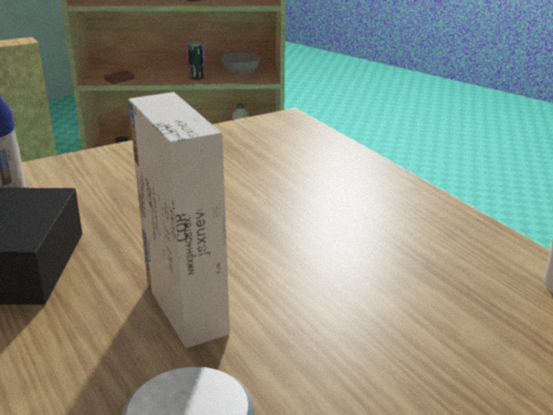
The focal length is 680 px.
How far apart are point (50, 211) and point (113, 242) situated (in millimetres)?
77

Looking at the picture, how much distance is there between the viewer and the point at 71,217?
662 millimetres

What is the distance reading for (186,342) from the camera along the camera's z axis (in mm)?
540

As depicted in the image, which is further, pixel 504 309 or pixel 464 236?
pixel 464 236

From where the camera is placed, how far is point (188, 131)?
0.477 meters

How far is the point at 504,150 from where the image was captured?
2692 millimetres

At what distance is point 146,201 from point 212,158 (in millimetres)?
102

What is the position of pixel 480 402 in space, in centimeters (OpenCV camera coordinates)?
(14.9, 14.2, 48.9)

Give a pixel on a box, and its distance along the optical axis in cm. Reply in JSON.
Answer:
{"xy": [13, 247], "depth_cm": 57.6}

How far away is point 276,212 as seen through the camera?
2.439 feet

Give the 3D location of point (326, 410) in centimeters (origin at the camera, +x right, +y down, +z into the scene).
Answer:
(3.6, 14.5, 48.3)

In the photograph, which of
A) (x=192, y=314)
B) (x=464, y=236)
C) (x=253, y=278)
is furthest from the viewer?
(x=464, y=236)

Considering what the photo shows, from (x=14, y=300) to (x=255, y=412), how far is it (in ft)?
0.810

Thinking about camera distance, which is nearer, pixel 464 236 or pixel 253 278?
pixel 253 278

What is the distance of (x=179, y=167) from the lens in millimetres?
471

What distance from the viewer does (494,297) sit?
603 mm

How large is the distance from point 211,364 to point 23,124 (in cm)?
188.5

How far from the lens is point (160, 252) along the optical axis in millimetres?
550
